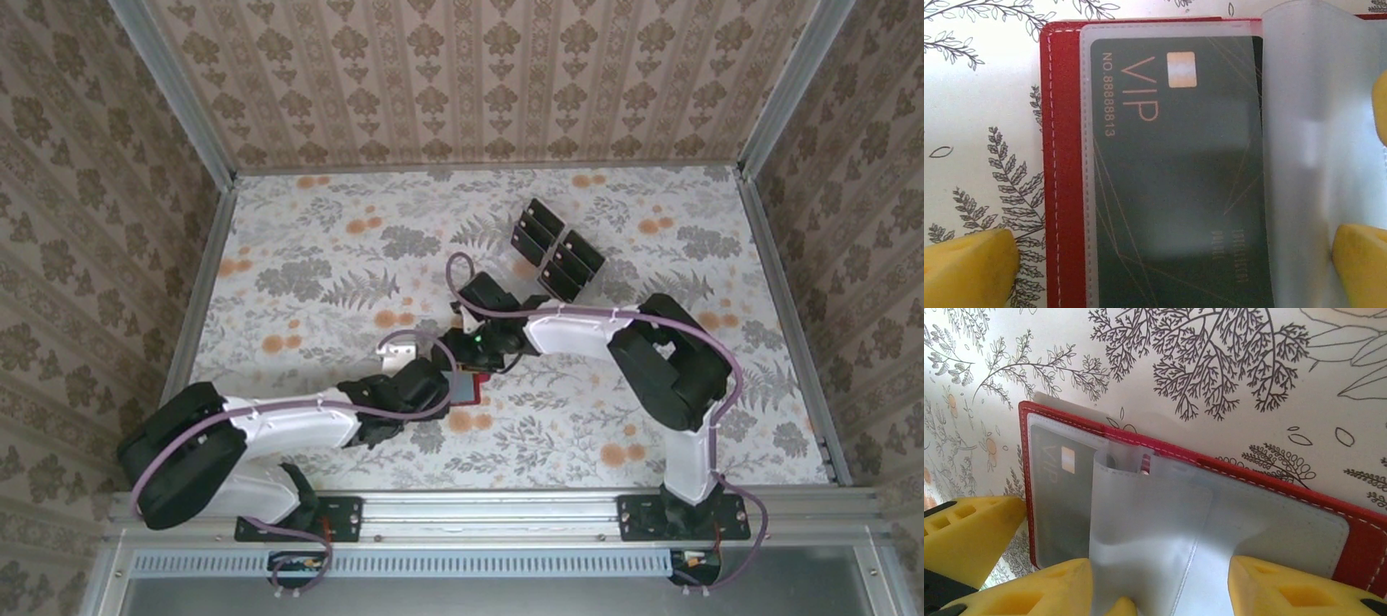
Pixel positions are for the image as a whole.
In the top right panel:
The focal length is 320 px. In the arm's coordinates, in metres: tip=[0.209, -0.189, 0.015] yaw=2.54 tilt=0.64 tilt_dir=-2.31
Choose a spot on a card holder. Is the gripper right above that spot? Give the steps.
Card holder: pixel (1062, 172)
Going straight down, the gripper lands at: (1174, 240)
Gap right in the picture ≈ -0.033 m
Gap up in the picture ≈ 0.020 m
Picture right, in the arm's axes = (cos(yaw), sin(yaw)) = (cos(2.54), sin(2.54)) = (-0.824, 0.566)
Picture up, in the arm's axes = (-sin(yaw), cos(yaw)) = (-0.566, -0.824)
Move = gap right × picture right + gap up × picture up = -0.033 × (-0.824, 0.566) + 0.020 × (-0.566, -0.824) = (0.016, -0.035) m
Goal = tip + move = (0.209, -0.189) + (0.016, -0.035) = (0.225, -0.224) m
Distance to move = √(0.016² + (-0.035)²) = 0.038 m
Lined up (within 0.02 m)? 0.038 ≥ 0.02, so no
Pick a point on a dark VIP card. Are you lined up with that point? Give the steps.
Dark VIP card: pixel (1173, 197)
Going straight down, the gripper lands at: (1174, 240)
Gap right in the picture ≈ 0.000 m
Gap up in the picture ≈ 0.012 m
Picture right, in the arm's axes = (cos(yaw), sin(yaw)) = (cos(2.54), sin(2.54)) = (-0.824, 0.566)
Picture up, in the arm's axes = (-sin(yaw), cos(yaw)) = (-0.566, -0.824)
Move = gap right × picture right + gap up × picture up = 0.000 × (-0.824, 0.566) + 0.012 × (-0.566, -0.824) = (-0.007, -0.010) m
Goal = tip + move = (0.209, -0.189) + (-0.007, -0.010) = (0.202, -0.199) m
Distance to move = √((-0.007)² + (-0.010)²) = 0.012 m
Lined up (within 0.02 m)? 0.012 < 0.02, so yes
